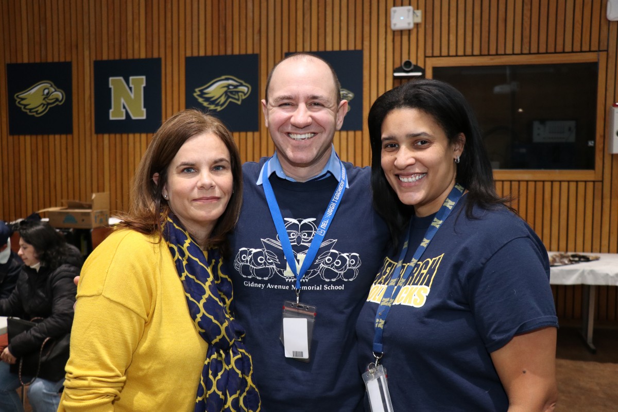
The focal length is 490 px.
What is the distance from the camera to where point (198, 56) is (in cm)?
680

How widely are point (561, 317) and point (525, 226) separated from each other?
214 inches

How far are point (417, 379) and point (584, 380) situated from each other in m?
3.73

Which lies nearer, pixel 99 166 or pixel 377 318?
pixel 377 318

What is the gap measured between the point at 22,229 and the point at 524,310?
11.6ft

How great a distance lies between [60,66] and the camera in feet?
23.7

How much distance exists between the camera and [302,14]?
6531mm

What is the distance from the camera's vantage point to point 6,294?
3965 millimetres

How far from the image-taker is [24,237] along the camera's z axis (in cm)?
351

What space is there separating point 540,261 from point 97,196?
6210 millimetres

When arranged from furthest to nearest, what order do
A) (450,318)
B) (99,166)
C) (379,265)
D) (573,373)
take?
1. (99,166)
2. (573,373)
3. (379,265)
4. (450,318)

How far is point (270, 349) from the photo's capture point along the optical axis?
1767 millimetres

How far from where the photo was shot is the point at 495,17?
608cm

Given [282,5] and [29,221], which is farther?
[282,5]

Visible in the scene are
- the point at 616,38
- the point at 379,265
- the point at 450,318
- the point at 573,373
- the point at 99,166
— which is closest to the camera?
the point at 450,318

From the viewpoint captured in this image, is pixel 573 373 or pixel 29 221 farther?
pixel 573 373

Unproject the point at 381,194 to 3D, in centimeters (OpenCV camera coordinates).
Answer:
(28, -4, 187)

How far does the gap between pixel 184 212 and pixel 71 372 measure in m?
0.59

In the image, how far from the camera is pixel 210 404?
5.08 ft

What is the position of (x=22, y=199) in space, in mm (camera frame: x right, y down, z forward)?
(-4397, -99, 7582)

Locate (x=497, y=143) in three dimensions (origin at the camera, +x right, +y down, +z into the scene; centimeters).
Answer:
(233, -78, 613)

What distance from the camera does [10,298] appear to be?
364 centimetres

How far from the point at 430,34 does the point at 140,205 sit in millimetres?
5460
